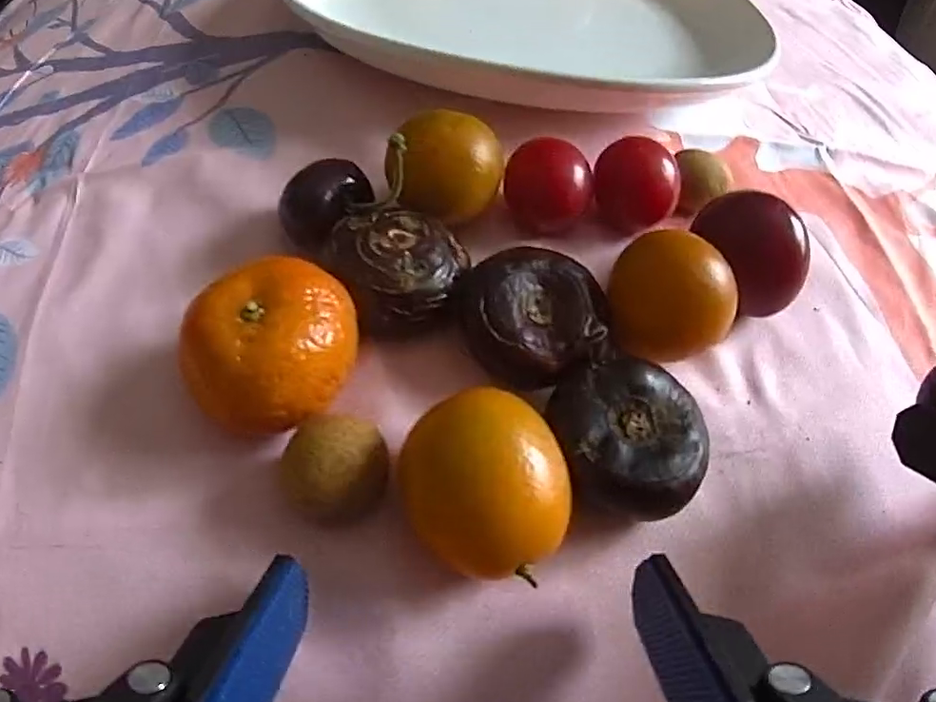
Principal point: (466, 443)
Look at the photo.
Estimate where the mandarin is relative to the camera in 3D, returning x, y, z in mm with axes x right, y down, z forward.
(-44, -15, 122)
